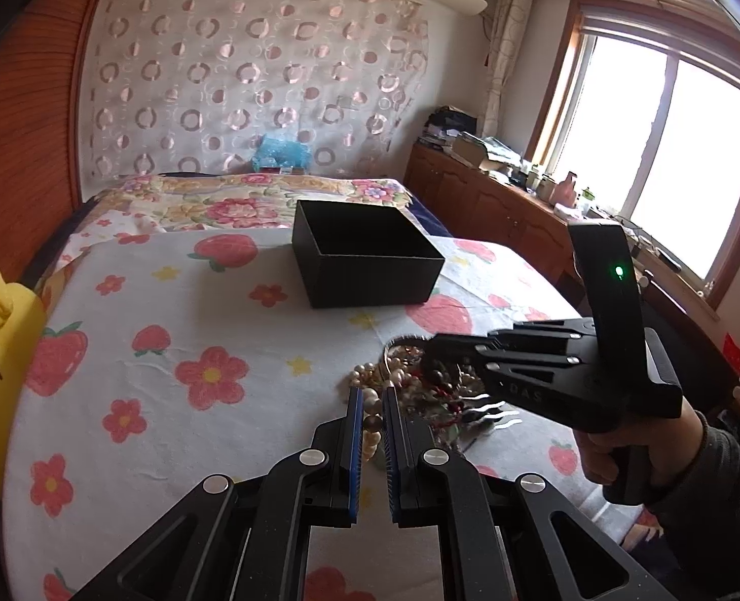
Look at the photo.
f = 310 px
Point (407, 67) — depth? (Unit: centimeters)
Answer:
174.8 cm
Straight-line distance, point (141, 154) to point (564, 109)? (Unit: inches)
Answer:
109.2 in
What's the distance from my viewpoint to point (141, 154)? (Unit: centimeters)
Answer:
144.5 cm
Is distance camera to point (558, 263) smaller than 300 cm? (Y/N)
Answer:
Y
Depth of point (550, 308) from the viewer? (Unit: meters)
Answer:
0.409 m
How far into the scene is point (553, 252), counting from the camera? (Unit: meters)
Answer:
1.284 m
